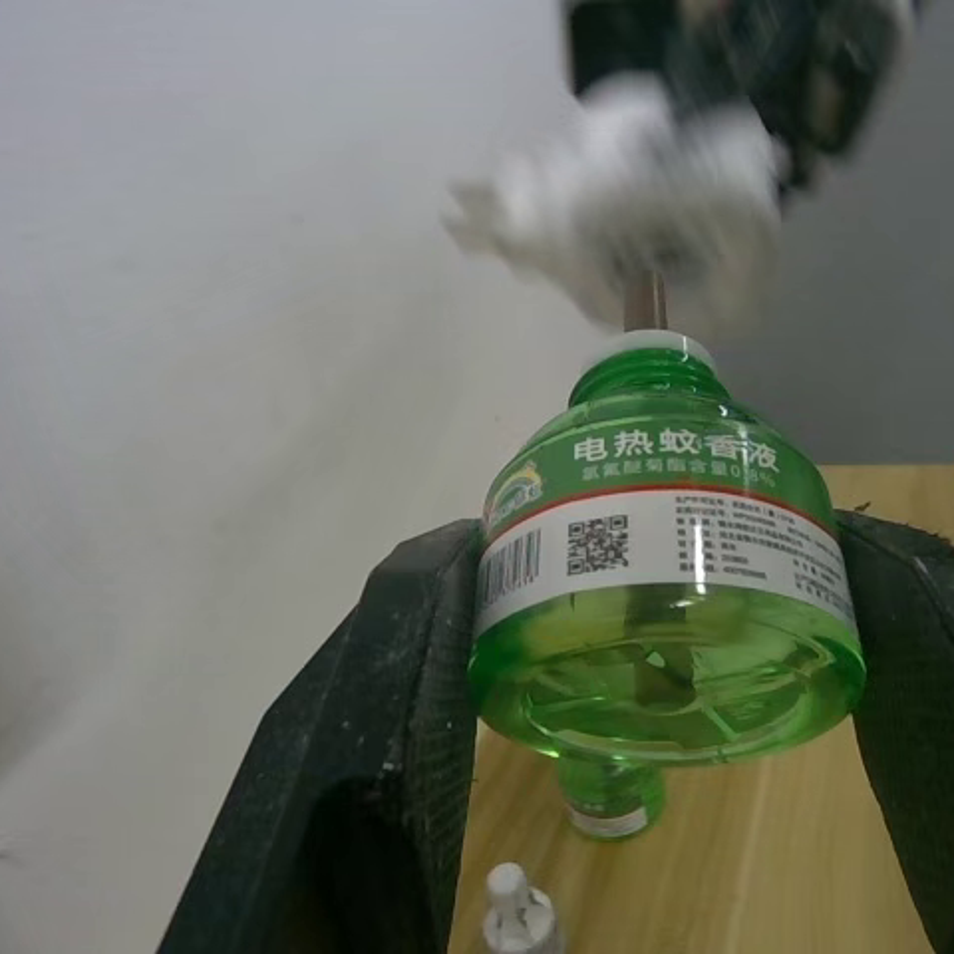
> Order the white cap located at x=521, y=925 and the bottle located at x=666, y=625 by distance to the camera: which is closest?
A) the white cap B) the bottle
B
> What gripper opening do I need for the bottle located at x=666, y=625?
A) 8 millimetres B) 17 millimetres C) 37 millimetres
C
